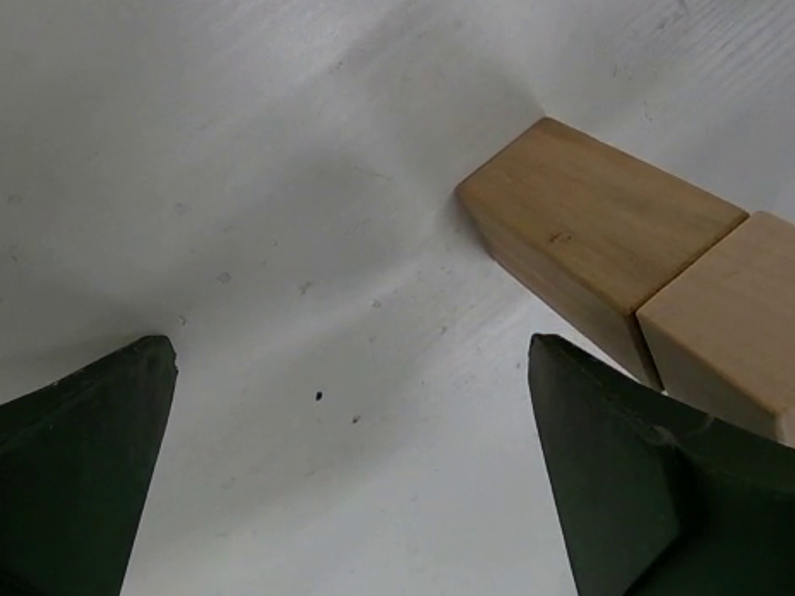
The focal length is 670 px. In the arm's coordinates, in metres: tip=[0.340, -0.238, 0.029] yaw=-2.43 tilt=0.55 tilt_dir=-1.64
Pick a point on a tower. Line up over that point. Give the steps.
Tower: at (675, 274)
Where the gripper would land: (318, 310)
Error right in the image ~ 0.045 m
Error up in the image ~ 0.030 m
Image right, in the arm's axes = (cos(yaw), sin(yaw)) = (cos(-2.43), sin(-2.43)) = (-0.757, -0.653)
Image up, in the arm's axes = (-sin(yaw), cos(yaw)) = (0.653, -0.757)
Move = error right * image right + error up * image up = 0.045 * (-0.757, -0.653) + 0.030 * (0.653, -0.757) = (-0.014, -0.052) m
Goal = tip + move = (0.340, -0.238) + (-0.014, -0.052) = (0.326, -0.290) m
Distance to move = sqrt((-0.014)**2 + (-0.052)**2) = 0.054 m
Lined up to begin with (within 0.02 m)? 0.054 >= 0.02, so no
